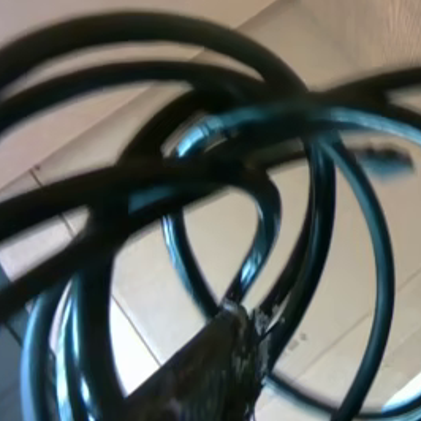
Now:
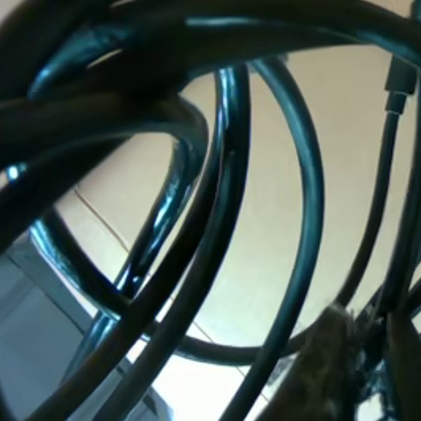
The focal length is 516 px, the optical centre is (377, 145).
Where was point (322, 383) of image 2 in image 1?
on the gripper
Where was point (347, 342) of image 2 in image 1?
on the gripper
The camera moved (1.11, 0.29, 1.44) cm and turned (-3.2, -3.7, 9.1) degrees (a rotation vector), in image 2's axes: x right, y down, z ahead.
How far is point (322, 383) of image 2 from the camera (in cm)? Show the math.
In image 1: it moves with the camera, so can't triangulate
Estimated depth ≈ 6.6 cm
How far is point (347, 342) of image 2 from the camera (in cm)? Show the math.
In image 1: it moves with the camera, so can't triangulate
Estimated depth ≈ 7.8 cm
